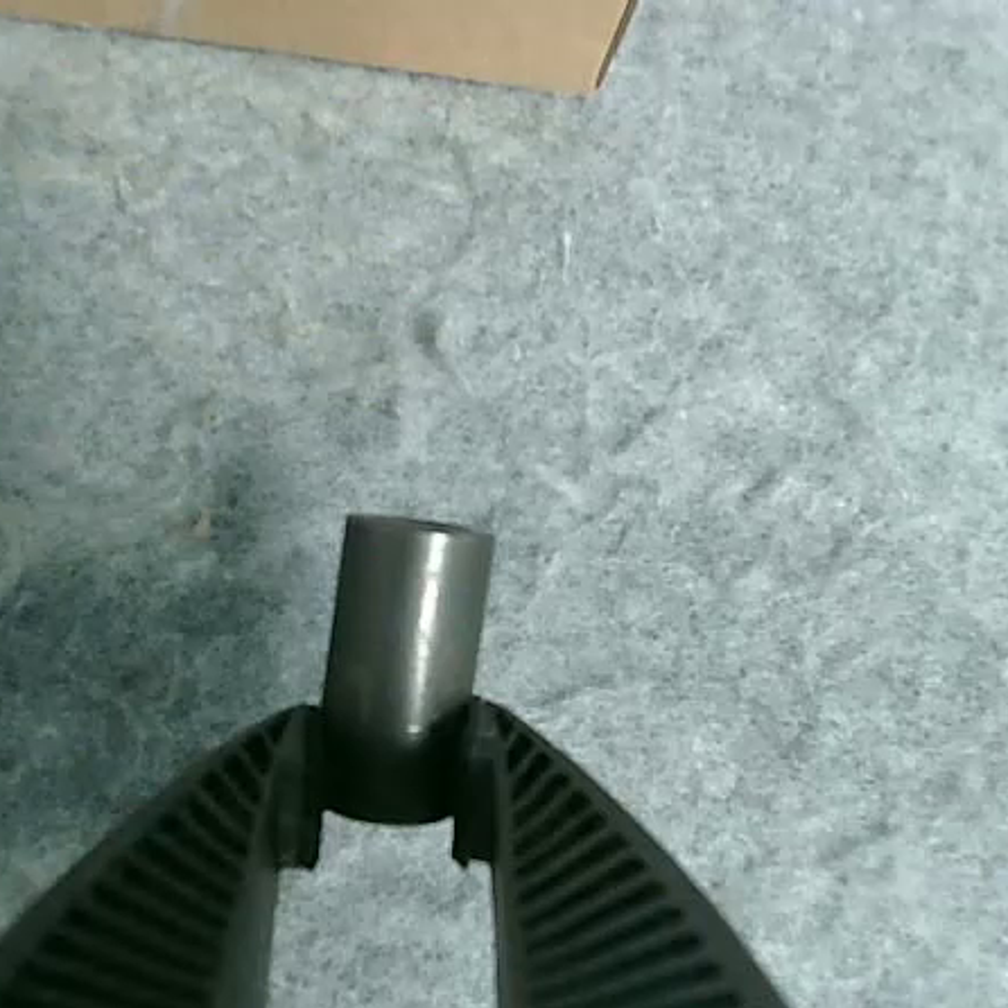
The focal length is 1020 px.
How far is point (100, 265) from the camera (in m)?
0.196
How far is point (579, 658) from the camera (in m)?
0.185
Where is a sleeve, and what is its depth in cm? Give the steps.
Location: (414, 622)
Edges: (379, 820), (422, 521)
Size in the image = √((422 - 379)² + (820 - 521)²) = 302 px
Actual size ≈ 3.7 cm
Depth = focal length × actual size / size in the image = 1020 × 3.7 / 302 = 12.5 cm
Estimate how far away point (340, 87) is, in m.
0.219
